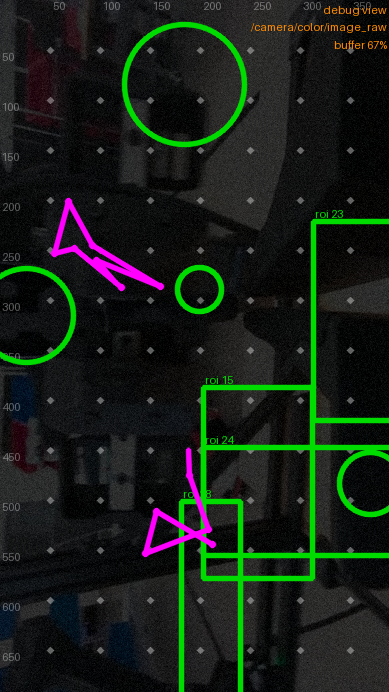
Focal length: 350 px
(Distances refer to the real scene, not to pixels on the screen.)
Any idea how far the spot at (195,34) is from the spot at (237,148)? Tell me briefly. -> Estimated: 174 cm.
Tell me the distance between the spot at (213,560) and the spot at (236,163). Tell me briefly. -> That's roughly 249 cm.
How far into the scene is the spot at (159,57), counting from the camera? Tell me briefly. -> Depth: 363 cm.
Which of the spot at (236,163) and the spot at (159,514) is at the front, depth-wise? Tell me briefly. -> The closer one is the spot at (159,514).
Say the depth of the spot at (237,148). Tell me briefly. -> About 237 cm from the camera.
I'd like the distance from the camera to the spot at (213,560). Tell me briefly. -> 44 cm.
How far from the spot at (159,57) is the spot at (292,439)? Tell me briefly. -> Estimated: 447 cm.
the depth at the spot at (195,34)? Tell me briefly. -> 318 cm.
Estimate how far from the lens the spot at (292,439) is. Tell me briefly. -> 49 cm or so.
